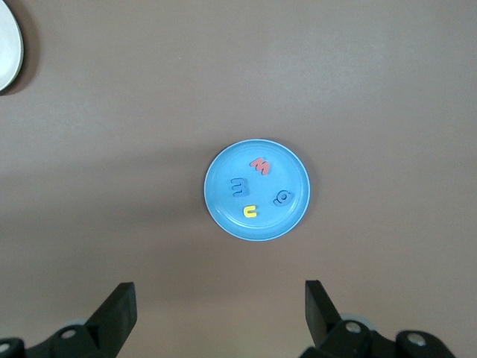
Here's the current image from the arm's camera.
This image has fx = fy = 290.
How far left/right must the TCP travel to sit in line with the blue round plate at (257, 182)? Answer: right 5cm
The blue round plate at (257, 182) — depth? Answer: around 56cm
